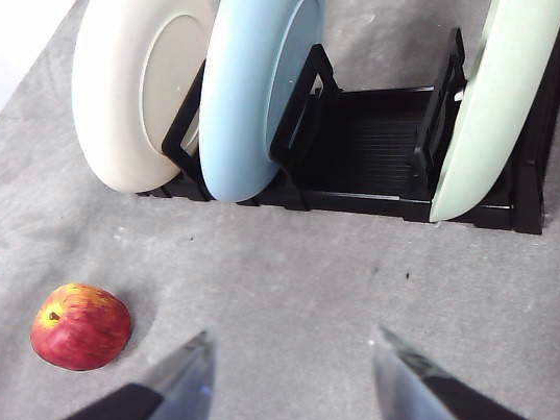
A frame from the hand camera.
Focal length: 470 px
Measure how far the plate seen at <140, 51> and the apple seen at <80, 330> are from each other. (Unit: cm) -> About 22.5 centimeters.
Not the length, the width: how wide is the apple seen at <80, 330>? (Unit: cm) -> About 7.4 centimeters.
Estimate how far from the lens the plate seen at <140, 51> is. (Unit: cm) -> About 36.5 centimeters.
